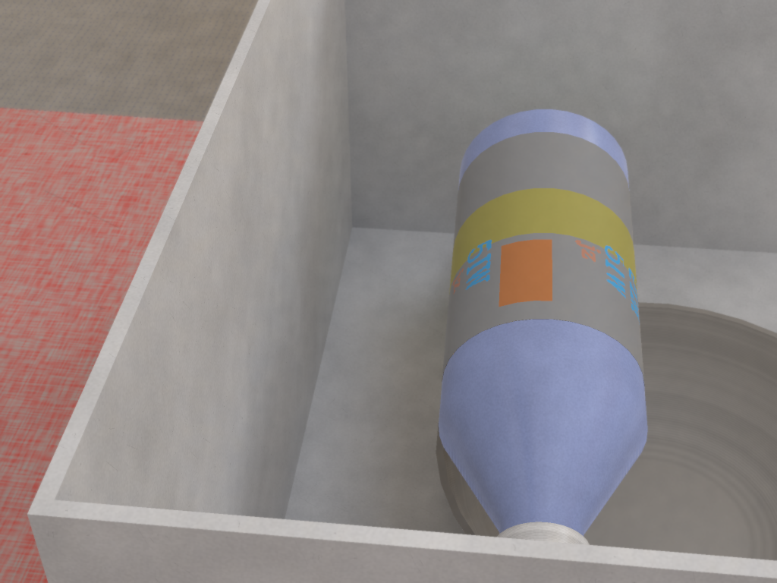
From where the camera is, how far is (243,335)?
0.401 meters

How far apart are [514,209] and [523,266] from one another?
31mm

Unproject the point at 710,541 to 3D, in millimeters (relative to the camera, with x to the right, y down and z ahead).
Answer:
(134, 104, 492)

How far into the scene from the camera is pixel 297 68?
469mm

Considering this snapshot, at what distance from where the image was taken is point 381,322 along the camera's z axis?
60.8cm

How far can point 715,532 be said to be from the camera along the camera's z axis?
0.496 metres

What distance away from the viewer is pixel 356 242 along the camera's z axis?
26.05 inches

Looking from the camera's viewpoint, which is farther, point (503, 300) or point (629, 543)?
point (629, 543)

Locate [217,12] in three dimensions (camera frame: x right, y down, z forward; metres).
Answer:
(-0.388, -0.632, 2.677)

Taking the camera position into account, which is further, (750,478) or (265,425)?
(750,478)

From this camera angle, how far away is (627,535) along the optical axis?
19.48 inches

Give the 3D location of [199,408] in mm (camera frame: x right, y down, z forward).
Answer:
(-55, 34, 346)

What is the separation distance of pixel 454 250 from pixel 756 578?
9.63 inches

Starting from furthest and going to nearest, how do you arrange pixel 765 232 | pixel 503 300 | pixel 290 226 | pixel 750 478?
pixel 765 232 → pixel 750 478 → pixel 290 226 → pixel 503 300

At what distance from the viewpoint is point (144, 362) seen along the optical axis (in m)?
0.289

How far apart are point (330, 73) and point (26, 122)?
30.1cm

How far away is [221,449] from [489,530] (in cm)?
14.1

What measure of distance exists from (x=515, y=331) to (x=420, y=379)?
0.195 meters

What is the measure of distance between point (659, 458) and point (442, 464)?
12.0 centimetres

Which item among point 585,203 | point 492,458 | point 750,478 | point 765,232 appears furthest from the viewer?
point 765,232

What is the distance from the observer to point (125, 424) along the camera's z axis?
27.7cm

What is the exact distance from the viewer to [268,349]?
0.447 metres

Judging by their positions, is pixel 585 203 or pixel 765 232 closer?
pixel 585 203
